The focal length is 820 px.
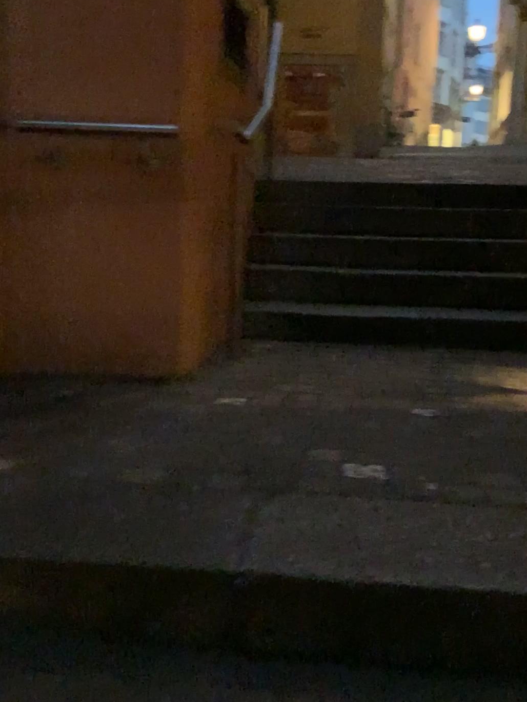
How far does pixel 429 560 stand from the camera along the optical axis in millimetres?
1503

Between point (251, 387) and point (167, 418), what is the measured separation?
0.45 metres

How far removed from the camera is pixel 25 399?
2530 millimetres

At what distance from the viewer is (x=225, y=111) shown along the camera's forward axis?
3397 mm

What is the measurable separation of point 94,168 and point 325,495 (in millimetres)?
1475

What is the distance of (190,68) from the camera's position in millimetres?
2777

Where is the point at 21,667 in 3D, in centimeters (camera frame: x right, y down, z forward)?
(-41, 54, 141)

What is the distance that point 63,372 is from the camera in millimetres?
2825

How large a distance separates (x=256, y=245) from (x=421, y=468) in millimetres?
2386

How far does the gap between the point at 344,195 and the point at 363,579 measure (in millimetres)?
3734

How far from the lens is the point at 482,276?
12.8ft

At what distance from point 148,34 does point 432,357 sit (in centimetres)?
164

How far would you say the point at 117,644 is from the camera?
146 cm

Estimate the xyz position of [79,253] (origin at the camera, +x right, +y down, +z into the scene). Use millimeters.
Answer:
(-617, -328, 2758)

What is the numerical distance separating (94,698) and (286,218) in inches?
139

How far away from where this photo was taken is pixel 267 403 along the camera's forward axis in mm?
2541

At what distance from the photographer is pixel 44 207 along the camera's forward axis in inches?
107

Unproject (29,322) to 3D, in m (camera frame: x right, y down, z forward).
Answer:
(-0.79, -0.10, 2.79)
